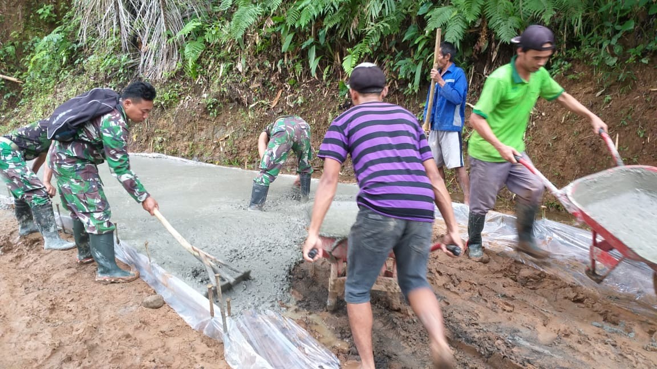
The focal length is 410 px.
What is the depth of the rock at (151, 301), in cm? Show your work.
Edge pixels: (142, 305), (163, 299)
Physical span ≈ 13.7 cm
Apparent span = √((163 − 142)² + (305 − 299)²) = 22 px
Distance from the camera = focal length × physical span / apparent span = 410 × 13.7 / 22 = 255.3 cm
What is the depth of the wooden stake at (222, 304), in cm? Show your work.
Edge pixels: (216, 276), (226, 333)
Physical span ≈ 30.0 cm
Apparent span = √((226 − 216)² + (333 − 276)²) = 58 px
Distance from the camera = focal length × physical span / apparent span = 410 × 30.0 / 58 = 212.1 cm
